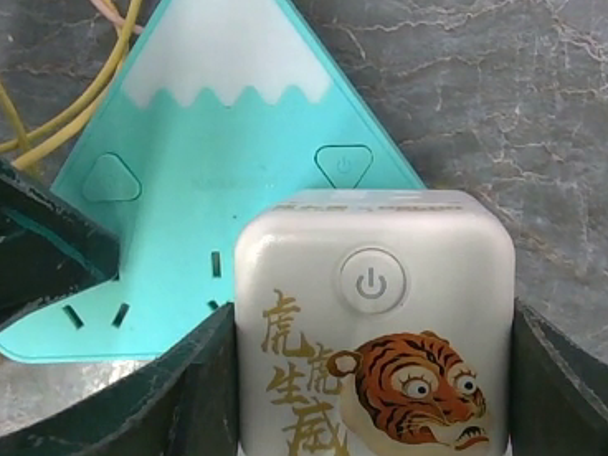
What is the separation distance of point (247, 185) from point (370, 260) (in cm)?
7.1

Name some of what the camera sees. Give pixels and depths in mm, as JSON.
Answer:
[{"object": "white cube plug", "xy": [374, 327], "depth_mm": 122}]

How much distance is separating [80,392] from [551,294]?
6.47 inches

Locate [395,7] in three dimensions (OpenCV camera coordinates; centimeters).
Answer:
(3.2, -7.7, 22.2)

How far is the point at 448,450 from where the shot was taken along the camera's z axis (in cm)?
12.2

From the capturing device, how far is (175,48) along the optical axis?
17.9cm

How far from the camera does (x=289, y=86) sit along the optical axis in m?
0.18

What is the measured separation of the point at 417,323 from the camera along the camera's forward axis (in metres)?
0.12

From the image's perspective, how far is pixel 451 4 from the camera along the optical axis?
0.22m

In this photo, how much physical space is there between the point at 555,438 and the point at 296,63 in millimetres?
128

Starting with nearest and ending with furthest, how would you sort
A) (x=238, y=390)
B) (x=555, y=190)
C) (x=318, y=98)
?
1. (x=238, y=390)
2. (x=318, y=98)
3. (x=555, y=190)

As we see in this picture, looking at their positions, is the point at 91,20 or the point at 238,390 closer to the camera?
the point at 238,390

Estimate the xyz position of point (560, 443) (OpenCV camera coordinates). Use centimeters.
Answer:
(3.1, 2.6, 7.4)

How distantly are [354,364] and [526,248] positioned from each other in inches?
4.62

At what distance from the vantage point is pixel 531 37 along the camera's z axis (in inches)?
8.58

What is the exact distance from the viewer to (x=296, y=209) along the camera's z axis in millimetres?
130

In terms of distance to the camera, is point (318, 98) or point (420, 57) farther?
point (420, 57)

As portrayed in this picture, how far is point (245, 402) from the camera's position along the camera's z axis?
112 millimetres
